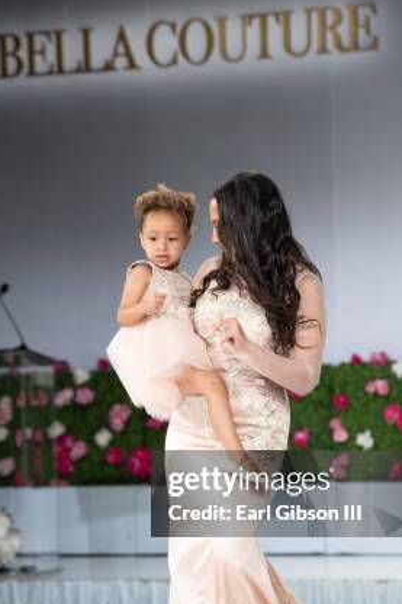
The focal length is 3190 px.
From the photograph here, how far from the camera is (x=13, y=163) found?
18.2 m

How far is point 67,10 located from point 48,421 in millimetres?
2543

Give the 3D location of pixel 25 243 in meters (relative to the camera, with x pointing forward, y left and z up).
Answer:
(18.22, 1.00, 0.34)

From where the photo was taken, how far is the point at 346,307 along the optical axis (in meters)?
17.3

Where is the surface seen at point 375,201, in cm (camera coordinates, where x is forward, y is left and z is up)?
(1730, -94, 55)

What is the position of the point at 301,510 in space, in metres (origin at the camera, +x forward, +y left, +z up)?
(8.27, -0.26, -0.54)

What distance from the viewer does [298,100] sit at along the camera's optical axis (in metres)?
17.6

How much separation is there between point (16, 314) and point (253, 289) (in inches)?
419

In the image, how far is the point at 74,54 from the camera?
18.2m

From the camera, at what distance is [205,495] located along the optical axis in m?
7.52

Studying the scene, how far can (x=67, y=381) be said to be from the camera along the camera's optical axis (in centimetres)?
1780

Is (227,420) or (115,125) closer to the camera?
(227,420)

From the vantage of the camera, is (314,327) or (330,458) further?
(330,458)

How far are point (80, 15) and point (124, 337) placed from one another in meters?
10.4

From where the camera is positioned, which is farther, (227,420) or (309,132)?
(309,132)

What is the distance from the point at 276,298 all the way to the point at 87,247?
10.5 metres

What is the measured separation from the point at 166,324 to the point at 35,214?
34.9 feet

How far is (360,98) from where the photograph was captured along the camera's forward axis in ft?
57.2

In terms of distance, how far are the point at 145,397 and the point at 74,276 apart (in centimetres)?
1044

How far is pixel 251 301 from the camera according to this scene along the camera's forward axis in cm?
758

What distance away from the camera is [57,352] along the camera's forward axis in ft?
59.1
